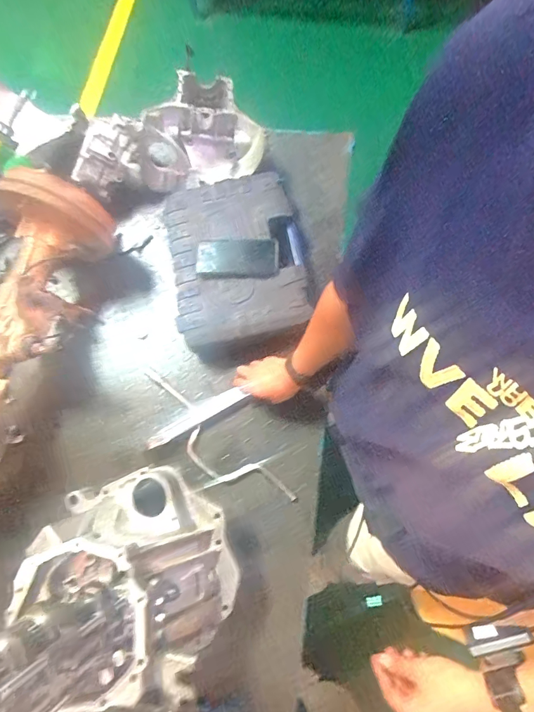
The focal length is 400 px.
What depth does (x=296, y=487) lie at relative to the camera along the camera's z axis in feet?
2.48

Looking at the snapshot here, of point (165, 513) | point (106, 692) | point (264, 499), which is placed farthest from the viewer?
point (264, 499)

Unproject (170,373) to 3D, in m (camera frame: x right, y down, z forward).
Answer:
(-0.203, 0.038, 0.836)

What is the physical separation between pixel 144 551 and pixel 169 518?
74mm

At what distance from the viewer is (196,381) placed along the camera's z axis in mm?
828

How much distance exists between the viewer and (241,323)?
30.13 inches

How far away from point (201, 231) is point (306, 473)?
522 mm

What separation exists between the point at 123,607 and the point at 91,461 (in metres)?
0.30

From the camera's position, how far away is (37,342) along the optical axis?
684 mm

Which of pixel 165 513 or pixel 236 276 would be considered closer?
pixel 165 513

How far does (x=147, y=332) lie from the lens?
0.86m

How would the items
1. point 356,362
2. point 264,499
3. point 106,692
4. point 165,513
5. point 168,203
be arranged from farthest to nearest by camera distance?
1. point 168,203
2. point 264,499
3. point 165,513
4. point 106,692
5. point 356,362

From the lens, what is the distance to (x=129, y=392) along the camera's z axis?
0.83 m

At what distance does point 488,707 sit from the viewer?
0.40 m

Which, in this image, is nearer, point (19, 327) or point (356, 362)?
point (356, 362)

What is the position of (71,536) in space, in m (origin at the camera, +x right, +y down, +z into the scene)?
(-0.290, 0.268, 0.593)

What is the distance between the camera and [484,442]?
0.924 feet

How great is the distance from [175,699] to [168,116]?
3.114 ft

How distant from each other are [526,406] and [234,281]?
2.005ft

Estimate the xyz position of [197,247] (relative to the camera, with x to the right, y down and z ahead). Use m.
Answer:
(-0.140, -0.218, 0.798)

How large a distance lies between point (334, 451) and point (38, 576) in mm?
515

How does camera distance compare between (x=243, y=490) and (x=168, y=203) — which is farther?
(x=168, y=203)

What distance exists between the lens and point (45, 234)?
728 millimetres
